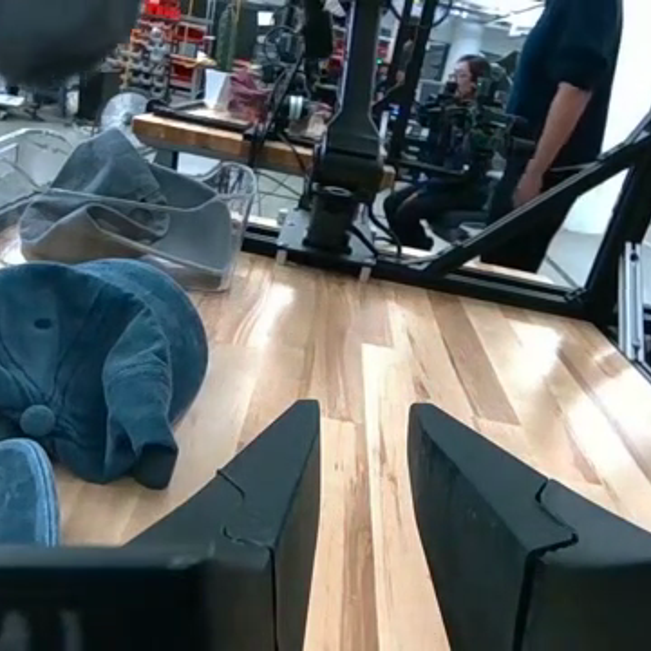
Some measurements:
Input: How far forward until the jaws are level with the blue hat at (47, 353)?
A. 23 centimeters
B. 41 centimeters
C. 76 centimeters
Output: A
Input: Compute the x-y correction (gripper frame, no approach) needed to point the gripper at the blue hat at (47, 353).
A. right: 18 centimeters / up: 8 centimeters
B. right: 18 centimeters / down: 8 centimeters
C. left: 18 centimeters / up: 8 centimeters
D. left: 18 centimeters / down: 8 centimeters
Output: D
